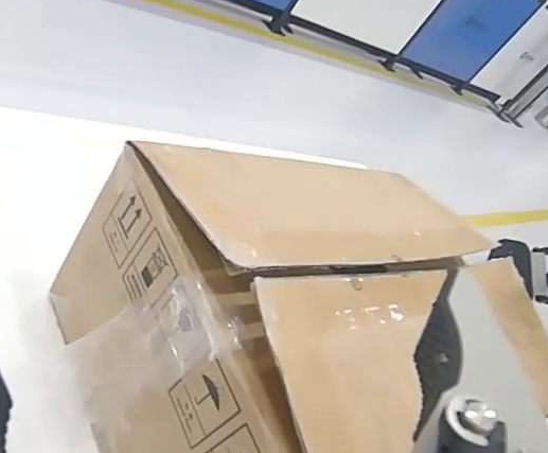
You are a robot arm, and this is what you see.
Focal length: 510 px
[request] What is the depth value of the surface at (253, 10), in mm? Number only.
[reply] 3131
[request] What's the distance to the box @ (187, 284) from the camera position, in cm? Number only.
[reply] 25.2
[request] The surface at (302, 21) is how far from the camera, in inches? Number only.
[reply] 134.7
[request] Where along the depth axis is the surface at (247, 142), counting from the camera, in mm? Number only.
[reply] 2153
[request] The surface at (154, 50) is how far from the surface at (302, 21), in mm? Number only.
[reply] 1480
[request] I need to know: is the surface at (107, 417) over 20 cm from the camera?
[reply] Yes.
